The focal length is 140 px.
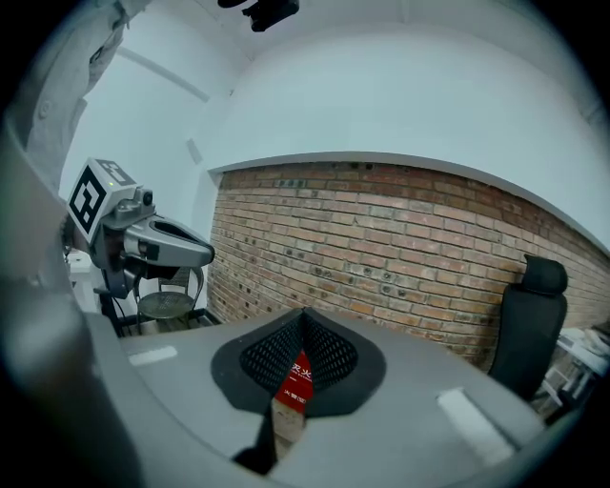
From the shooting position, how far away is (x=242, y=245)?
100.7cm

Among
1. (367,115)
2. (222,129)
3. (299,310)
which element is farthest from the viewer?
(222,129)

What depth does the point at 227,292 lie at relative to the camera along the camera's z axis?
3.535 feet

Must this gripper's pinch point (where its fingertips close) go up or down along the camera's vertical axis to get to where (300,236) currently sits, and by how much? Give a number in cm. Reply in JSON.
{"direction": "up", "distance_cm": 7.1}

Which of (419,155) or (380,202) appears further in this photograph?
(380,202)

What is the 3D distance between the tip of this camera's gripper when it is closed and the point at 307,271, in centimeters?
68.9

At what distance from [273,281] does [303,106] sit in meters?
1.066

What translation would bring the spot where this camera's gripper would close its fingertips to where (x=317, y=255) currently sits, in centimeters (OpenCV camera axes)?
(7.1, 3.3, 65.7)

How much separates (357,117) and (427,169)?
41.8 cm

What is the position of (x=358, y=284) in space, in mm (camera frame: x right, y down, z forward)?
(261, 221, 668)

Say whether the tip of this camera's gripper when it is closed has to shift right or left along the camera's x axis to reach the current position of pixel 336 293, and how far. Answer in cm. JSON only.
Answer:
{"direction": "right", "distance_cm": 16.8}

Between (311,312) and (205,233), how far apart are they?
1.421 meters

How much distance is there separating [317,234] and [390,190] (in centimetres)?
43.3

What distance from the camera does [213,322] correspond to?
117.0 cm

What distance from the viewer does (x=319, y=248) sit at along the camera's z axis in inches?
29.96

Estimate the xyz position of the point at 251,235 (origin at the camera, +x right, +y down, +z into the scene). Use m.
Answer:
(-0.386, -0.028, 0.973)

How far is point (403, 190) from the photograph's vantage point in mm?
589

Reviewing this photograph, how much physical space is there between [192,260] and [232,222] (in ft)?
3.435

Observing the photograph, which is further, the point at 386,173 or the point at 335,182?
the point at 335,182

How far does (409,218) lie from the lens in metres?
0.580

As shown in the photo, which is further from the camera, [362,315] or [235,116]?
[235,116]

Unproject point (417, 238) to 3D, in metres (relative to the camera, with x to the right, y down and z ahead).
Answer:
(0.514, -0.005, 0.562)

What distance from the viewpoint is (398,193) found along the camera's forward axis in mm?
600

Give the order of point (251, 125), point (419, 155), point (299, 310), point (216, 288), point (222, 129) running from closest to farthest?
point (299, 310) → point (419, 155) → point (251, 125) → point (222, 129) → point (216, 288)

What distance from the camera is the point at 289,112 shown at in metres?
0.662

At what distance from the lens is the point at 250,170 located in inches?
39.89

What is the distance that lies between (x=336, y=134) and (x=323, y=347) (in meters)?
0.765
